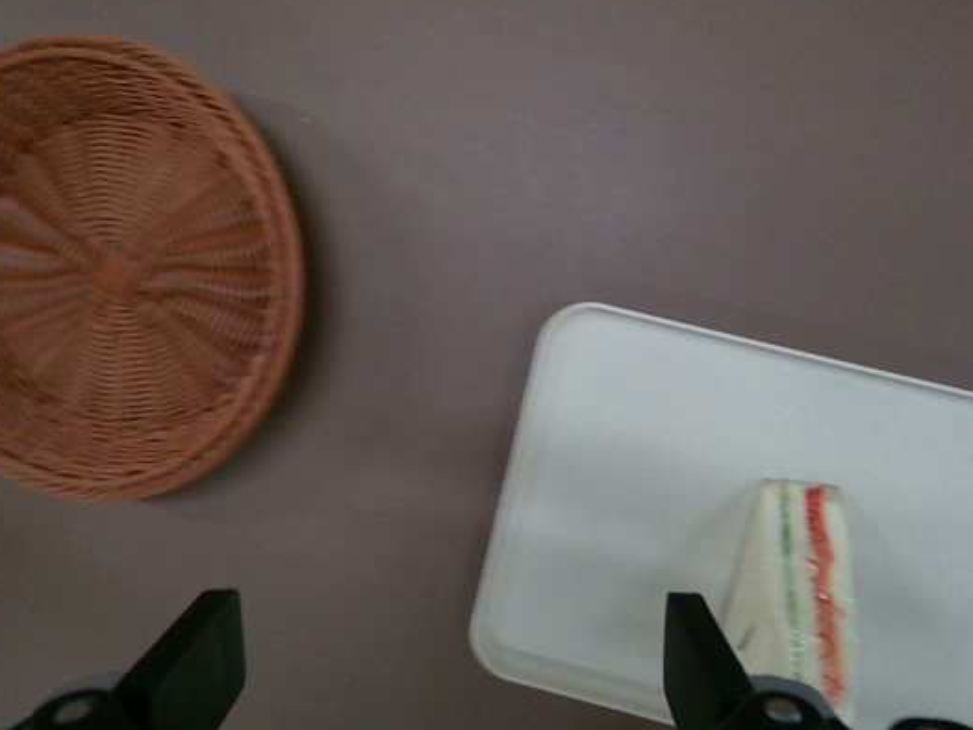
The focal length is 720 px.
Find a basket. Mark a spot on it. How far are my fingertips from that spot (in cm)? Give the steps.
Where the fingertips would meet: pixel (459, 601), depth ≈ 16.3 cm
Basket: pixel (110, 282), depth ≈ 48.9 cm
Ahead = object depth - fingertip depth = 48.9 - 16.3 = 32.6 cm
Right of the fingertips ≈ -26.4 cm
Down from the fingertips ≈ -11.3 cm
Distance = √(ahead² + right² + down²) = √(32.6² + (-26.4)² + (-11.3)²) = 43.4 cm
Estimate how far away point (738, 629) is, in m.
0.454
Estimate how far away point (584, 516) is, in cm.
48.2
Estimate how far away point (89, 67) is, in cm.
44.1
